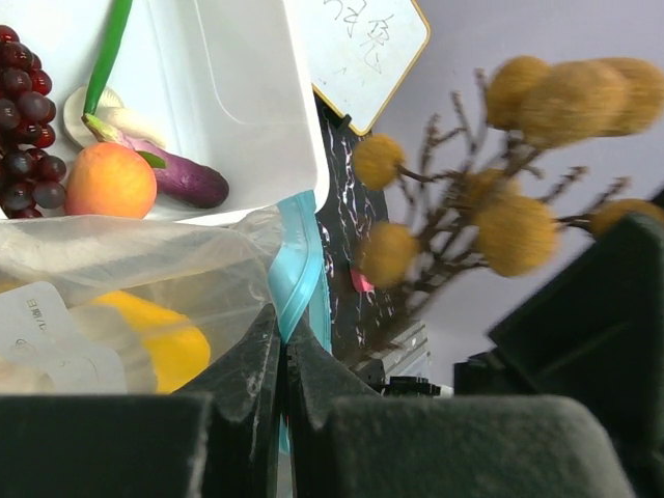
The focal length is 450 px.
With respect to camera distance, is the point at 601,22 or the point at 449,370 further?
the point at 449,370

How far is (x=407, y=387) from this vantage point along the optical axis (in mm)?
609

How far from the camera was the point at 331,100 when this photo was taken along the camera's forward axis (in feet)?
2.250

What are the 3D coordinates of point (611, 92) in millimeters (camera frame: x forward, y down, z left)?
(130, -43, -76)

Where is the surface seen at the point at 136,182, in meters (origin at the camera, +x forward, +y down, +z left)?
(0.341, -0.053, 0.154)

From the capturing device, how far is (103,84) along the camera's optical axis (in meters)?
0.374

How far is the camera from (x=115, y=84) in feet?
1.350

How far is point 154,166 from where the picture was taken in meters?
0.372

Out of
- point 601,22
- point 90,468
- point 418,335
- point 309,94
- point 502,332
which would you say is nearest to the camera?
point 90,468

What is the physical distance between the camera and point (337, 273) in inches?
27.56

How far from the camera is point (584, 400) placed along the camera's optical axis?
0.172 m

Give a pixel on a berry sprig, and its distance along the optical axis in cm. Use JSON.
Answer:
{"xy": [516, 233], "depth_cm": 13.1}

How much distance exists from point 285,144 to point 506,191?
13.09 inches

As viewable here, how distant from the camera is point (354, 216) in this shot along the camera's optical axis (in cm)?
76.0

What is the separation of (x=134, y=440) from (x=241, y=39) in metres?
0.484

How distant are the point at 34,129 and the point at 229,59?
8.72 inches

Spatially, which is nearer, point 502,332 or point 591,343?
point 591,343

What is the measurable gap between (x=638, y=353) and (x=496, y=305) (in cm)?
72.2

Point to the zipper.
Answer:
(297, 260)
